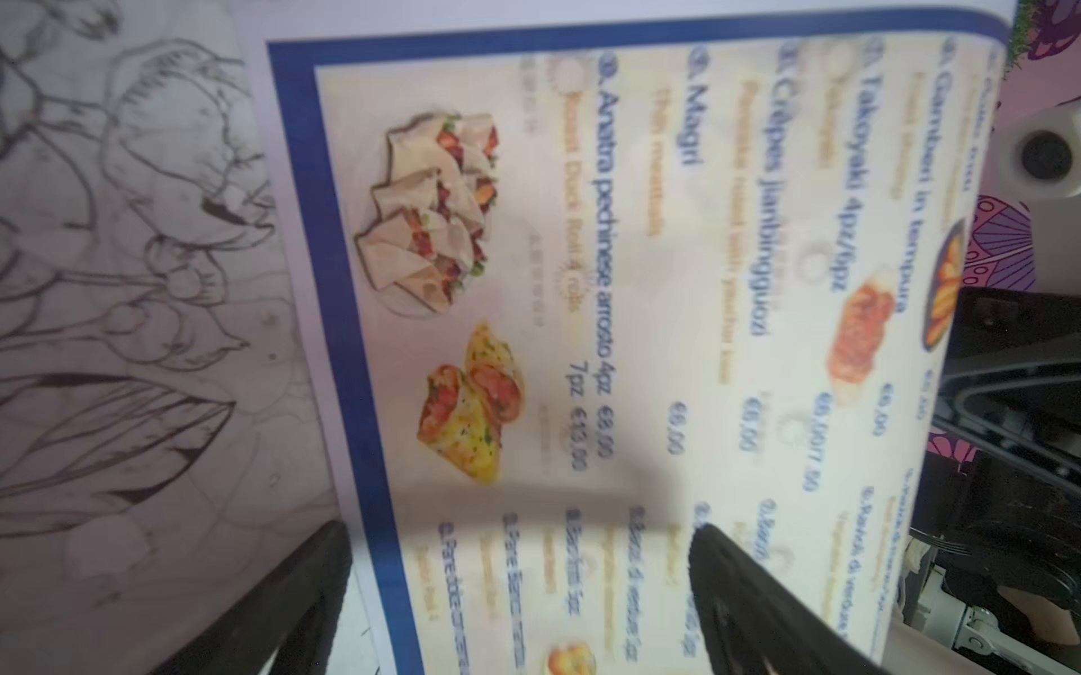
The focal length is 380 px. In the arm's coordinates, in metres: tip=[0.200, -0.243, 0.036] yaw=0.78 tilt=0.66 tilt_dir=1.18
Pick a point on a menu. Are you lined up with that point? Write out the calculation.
Menu: at (527, 291)
Going straight down, the gripper lands at: (504, 525)
Gap right in the image: about 0.003 m
Gap up in the image: about 0.060 m
Image right, in the arm's axes = (cos(yaw), sin(yaw)) = (cos(0.78), sin(0.78)) = (0.711, 0.703)
Image up, in the arm's axes = (-sin(yaw), cos(yaw)) = (-0.703, 0.711)
Move = gap right * image right + gap up * image up = 0.003 * (0.711, 0.703) + 0.060 * (-0.703, 0.711) = (-0.040, 0.045) m
Target = tip + move = (0.200, -0.243) + (-0.040, 0.045) = (0.160, -0.198) m
Distance to move = sqrt((-0.040)^2 + 0.045^2) = 0.060 m
Lined up (within 0.02 m)? 0.060 >= 0.02, so no
